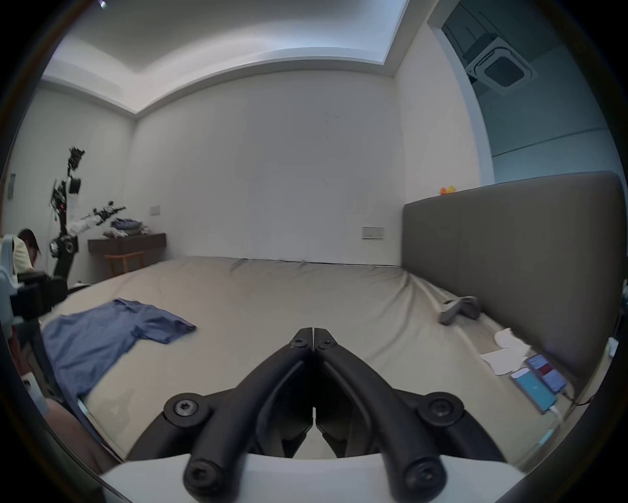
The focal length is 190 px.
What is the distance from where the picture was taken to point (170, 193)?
1.447m

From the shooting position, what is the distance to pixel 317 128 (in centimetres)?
132.6

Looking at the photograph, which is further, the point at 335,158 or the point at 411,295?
the point at 335,158

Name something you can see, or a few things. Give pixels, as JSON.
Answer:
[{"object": "shirt", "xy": [102, 337]}, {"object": "grey headboard", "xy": [509, 245]}]

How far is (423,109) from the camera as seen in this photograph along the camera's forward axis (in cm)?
89.1

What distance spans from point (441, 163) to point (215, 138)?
1.823m

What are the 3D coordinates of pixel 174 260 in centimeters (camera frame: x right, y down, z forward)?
(-122.1, 7.6, 132.4)

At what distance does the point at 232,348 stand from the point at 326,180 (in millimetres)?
1307

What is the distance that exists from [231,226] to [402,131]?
170.6 centimetres

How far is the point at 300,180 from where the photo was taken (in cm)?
139.8

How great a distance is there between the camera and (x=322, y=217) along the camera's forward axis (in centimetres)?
143.3

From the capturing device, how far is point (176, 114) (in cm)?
130.8

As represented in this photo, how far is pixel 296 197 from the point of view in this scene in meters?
1.418

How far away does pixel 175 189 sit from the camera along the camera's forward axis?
1.440m

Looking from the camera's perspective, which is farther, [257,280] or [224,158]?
[224,158]

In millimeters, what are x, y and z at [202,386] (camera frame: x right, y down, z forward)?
(-224, 271, 263)

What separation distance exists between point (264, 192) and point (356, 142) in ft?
2.839

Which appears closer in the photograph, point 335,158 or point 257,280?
point 257,280
